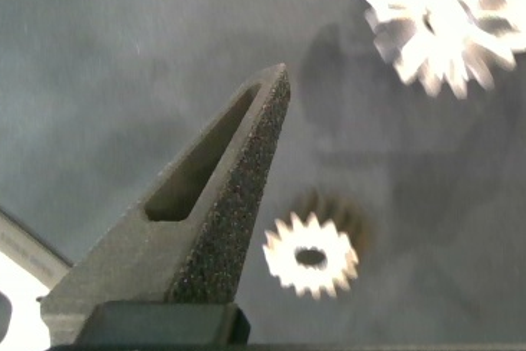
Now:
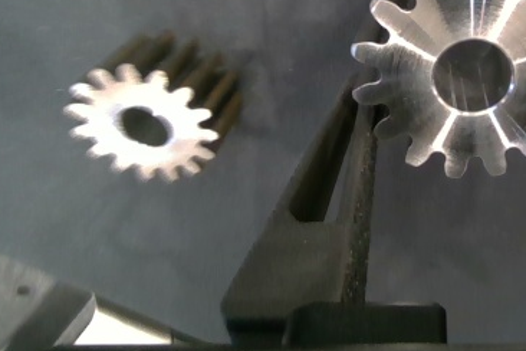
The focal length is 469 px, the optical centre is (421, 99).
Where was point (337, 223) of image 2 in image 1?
on the gripper
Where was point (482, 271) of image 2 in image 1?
out of view
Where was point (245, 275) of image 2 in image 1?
on the gripper
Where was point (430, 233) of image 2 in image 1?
out of view
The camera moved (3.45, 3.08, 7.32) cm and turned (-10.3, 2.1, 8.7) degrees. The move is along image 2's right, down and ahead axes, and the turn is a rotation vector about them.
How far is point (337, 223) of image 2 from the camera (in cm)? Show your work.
In image 1: it moves with the camera, so can't triangulate
Depth ≈ 7.5 cm
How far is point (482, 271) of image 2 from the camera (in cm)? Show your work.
In image 1: out of view, so can't triangulate
Depth ≈ 21.0 cm
